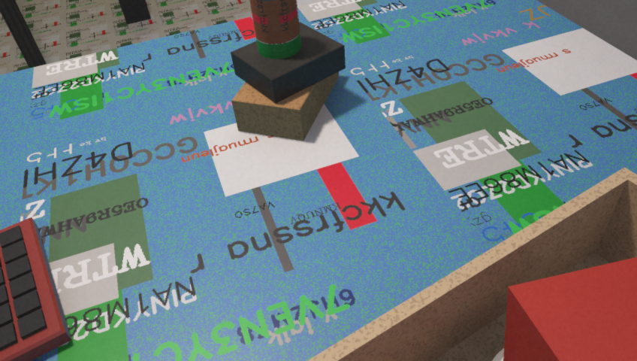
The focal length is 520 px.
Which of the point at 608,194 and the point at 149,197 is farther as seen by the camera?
the point at 149,197

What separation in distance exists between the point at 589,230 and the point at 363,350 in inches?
7.21

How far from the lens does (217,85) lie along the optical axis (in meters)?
0.584

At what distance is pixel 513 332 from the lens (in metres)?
0.237

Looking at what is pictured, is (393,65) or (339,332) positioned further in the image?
(393,65)

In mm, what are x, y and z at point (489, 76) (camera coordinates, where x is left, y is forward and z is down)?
(-183, 556, -111)

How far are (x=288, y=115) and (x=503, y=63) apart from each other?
25.8cm

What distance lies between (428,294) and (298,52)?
0.970 feet

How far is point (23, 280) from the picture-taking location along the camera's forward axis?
1.246 feet

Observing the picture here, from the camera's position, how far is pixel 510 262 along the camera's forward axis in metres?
0.301

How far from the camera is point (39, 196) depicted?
1.544 feet

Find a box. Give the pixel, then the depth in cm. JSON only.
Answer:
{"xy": [292, 68], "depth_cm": 47.5}

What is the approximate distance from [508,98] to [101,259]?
40.6cm

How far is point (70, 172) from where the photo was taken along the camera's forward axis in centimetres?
49.2

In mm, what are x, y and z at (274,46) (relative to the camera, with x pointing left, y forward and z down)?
(41, 481, -124)

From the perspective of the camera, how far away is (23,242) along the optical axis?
1.338 feet

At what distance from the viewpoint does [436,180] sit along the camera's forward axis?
446 mm
